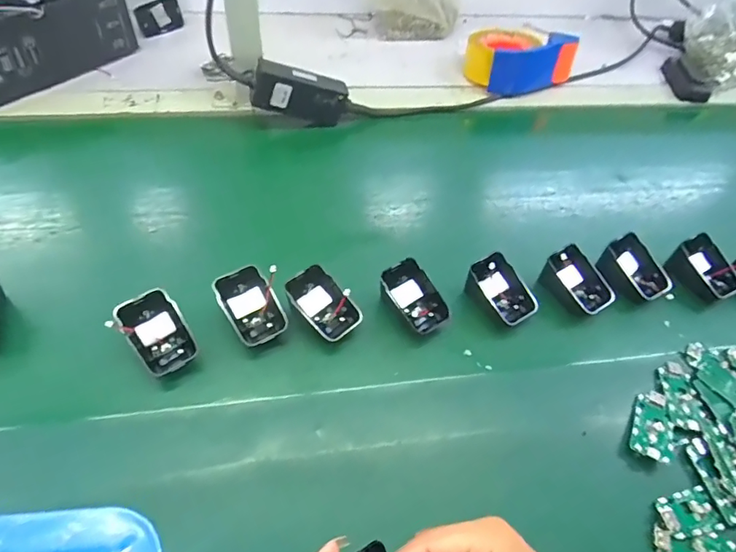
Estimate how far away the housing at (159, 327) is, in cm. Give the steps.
Opposite edges: (127, 300), (183, 367)
Real span ≈ 7.3 cm
Span in pixels = sqrt((183 - 127)^2 + (367 - 300)^2) = 87 px
Focal length ≈ 490 px
Depth = focal length * real span / span in pixels = 490 * 7.3 / 87 = 41.1 cm
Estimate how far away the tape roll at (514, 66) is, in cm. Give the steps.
Opposite edges: (464, 56), (572, 66)
Real span ≈ 16.3 cm
Span in pixels = sqrt((572 - 464)^2 + (66 - 56)^2) = 108 px
Depth = focal length * real span / span in pixels = 490 * 16.3 / 108 = 74.0 cm
